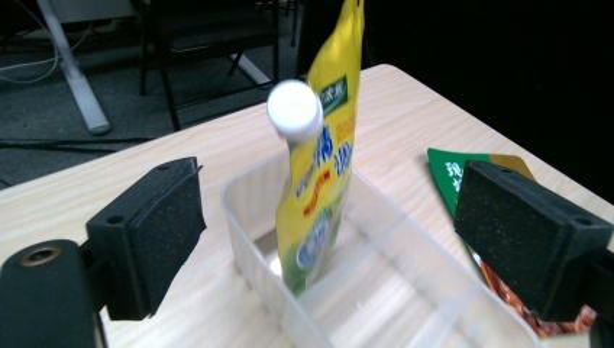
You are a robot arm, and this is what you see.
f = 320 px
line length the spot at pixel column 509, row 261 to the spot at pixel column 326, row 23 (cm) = 140.2
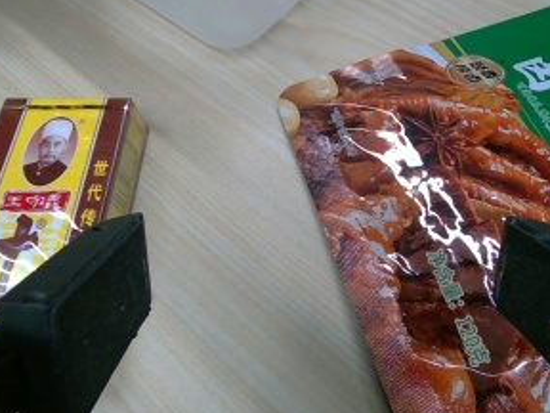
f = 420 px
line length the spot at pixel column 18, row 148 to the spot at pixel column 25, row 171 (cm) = 1.3
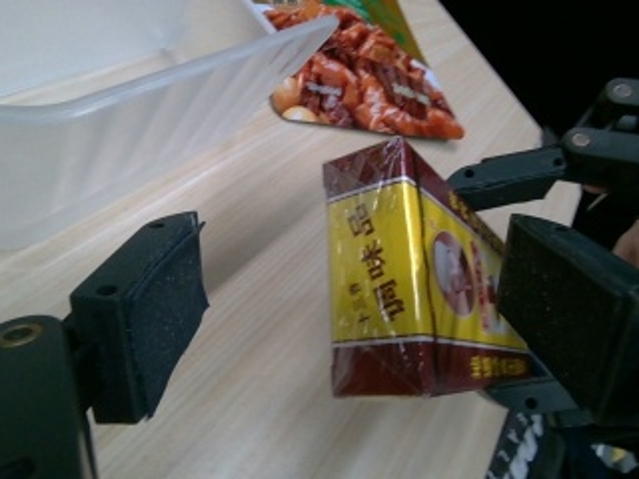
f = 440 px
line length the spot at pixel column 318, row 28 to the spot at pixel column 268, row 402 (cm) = 13.9
